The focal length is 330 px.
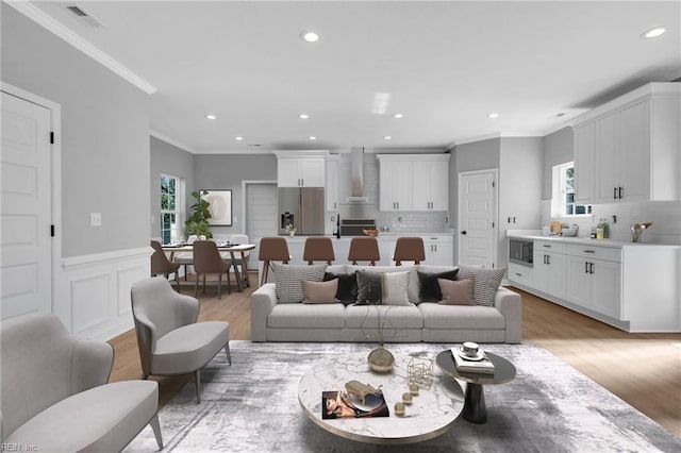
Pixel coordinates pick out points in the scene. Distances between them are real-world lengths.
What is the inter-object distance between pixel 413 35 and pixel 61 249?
3.58 m

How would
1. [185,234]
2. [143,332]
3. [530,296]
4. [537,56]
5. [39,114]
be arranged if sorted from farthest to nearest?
1. [185,234]
2. [530,296]
3. [537,56]
4. [39,114]
5. [143,332]

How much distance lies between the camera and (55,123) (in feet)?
9.18

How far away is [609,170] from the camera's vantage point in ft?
13.5

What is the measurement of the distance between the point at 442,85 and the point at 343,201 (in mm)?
3935

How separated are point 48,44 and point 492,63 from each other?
4.02 metres

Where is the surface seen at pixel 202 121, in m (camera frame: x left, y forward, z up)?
(2.25, 5.36, 1.72)

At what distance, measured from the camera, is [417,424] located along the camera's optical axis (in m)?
1.55

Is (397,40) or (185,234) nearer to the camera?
(397,40)

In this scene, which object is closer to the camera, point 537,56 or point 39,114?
point 39,114

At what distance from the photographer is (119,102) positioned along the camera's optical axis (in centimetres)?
354

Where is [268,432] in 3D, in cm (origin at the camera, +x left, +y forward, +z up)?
(42, 191, -120)

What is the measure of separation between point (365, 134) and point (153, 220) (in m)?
4.27

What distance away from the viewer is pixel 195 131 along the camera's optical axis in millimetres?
5941

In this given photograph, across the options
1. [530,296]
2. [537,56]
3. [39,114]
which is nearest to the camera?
[39,114]

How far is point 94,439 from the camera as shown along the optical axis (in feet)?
4.30

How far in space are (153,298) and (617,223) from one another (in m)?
5.59

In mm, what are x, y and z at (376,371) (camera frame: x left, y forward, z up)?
(-224, 2057, -913)

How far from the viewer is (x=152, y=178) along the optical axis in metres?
6.08

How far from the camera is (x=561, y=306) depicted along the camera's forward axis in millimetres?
4688

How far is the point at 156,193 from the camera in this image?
20.2ft

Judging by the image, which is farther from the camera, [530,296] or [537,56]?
[530,296]

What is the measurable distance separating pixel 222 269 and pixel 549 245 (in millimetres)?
4970
